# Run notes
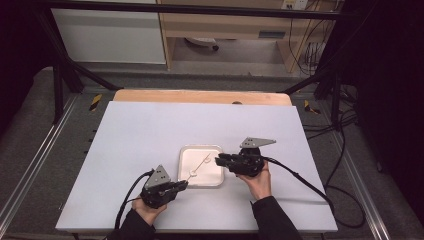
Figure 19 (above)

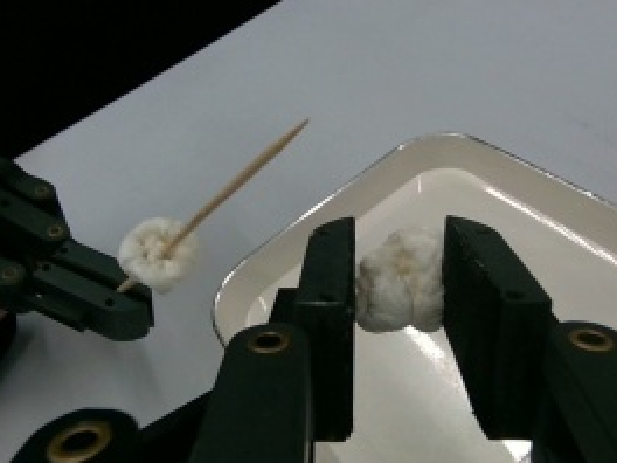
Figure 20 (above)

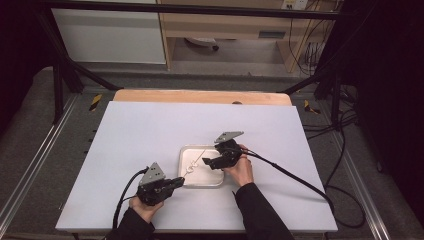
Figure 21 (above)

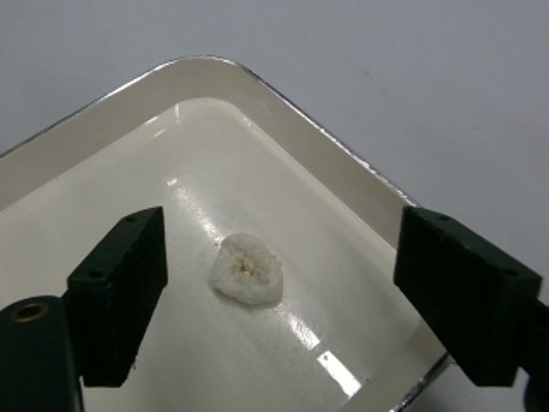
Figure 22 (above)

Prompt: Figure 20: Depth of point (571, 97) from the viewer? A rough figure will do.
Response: Point (571, 97) sits about 10 in away.

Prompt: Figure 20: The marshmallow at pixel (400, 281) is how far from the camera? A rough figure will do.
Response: Around 4 in.

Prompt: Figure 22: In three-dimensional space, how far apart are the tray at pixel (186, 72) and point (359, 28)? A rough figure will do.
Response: They're about 4 in apart.

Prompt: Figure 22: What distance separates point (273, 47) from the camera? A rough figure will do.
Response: Maybe 7 in.

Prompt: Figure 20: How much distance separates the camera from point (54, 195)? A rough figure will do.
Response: Looks like 8 in.

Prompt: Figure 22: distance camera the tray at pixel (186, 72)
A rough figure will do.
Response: Depth: 6 in.

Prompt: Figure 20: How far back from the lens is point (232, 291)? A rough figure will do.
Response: Depth: 9 in.

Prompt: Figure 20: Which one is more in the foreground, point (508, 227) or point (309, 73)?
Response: Point (508, 227), I think.

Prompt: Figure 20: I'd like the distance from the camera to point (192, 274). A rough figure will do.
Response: Approximately 11 in.

